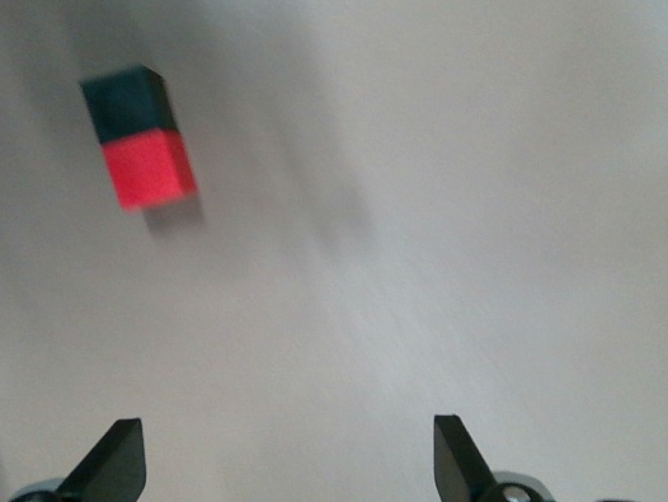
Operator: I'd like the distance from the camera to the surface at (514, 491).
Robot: around 10.6 centimetres
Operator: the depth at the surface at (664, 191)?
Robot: around 30.1 centimetres
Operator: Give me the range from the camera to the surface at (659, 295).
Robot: around 31.2 centimetres
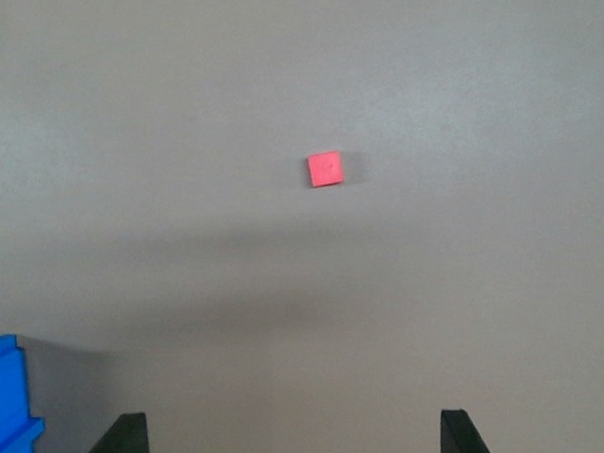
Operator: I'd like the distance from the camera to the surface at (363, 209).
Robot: around 59.0 centimetres
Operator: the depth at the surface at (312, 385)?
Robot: around 62.3 centimetres
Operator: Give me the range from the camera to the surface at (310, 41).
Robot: around 57.1 centimetres
